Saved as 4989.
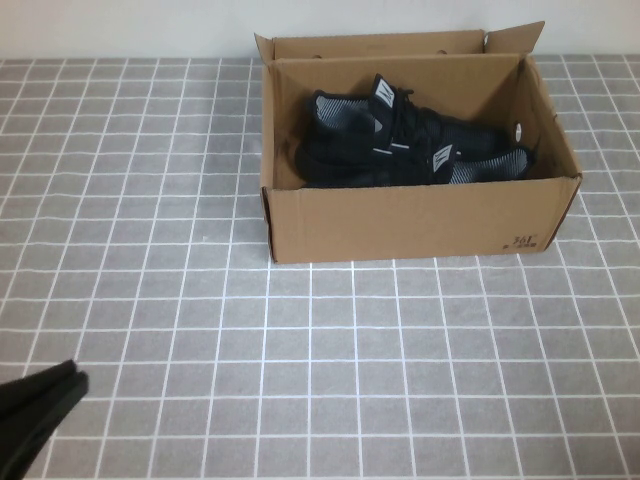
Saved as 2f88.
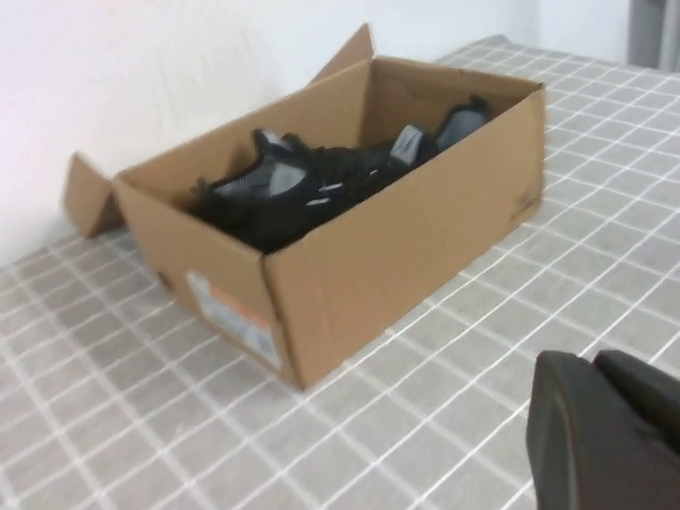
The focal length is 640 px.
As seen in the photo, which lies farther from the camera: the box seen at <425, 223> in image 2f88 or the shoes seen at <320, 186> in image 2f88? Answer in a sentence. The shoes are more distant.
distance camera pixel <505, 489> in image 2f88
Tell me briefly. Depth: 15.0 inches.
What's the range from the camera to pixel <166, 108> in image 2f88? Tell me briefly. 29.6 inches.
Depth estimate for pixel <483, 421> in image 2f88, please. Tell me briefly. Looks like 16.6 inches.
